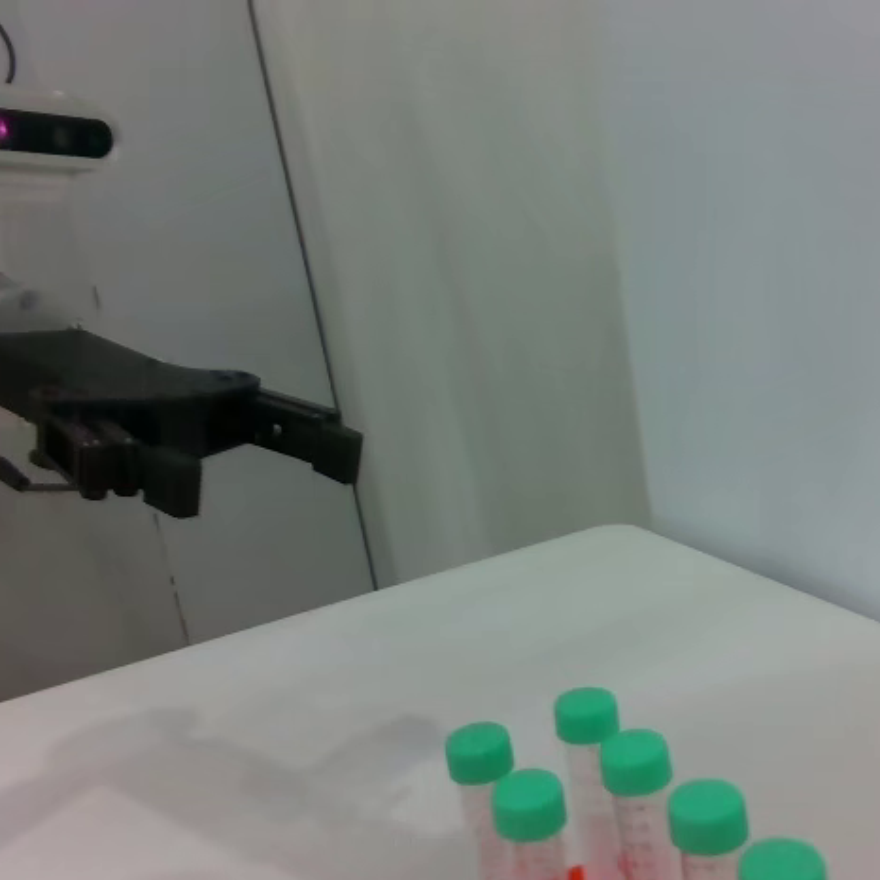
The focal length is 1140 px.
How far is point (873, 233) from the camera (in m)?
0.637
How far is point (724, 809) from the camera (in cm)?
27.8
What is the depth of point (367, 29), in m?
1.577
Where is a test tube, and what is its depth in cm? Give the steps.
Location: (707, 811)
Endpoints: (675, 843), (744, 843)
Size in pixels = 744 - 675 = 69 px
Actual size ~ 1.7 cm
Distance from the camera = focal length * actual size / size in pixels = 1140 * 1.7 / 69 = 28.1 cm
